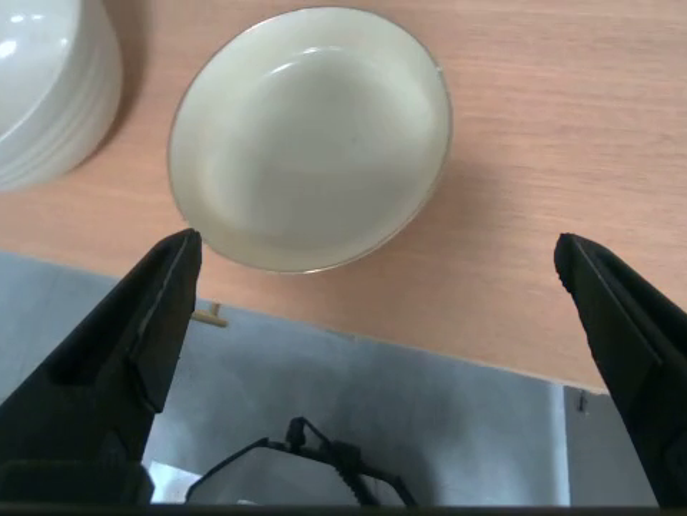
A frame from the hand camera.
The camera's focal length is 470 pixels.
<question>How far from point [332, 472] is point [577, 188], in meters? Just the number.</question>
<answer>0.677</answer>
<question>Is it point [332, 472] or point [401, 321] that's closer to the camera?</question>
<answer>point [401, 321]</answer>
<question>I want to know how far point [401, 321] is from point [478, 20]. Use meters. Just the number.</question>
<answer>0.188</answer>
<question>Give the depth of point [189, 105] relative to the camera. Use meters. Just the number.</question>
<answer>0.259</answer>
